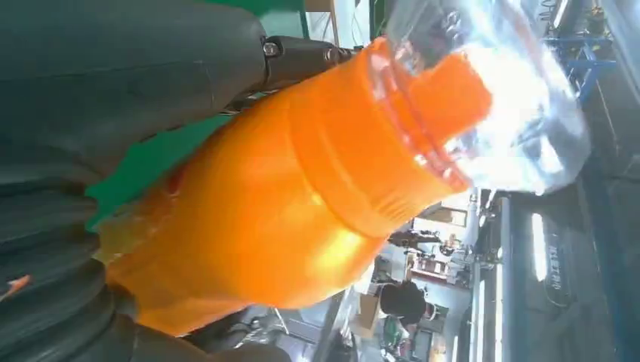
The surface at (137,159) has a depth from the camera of 371 millimetres.
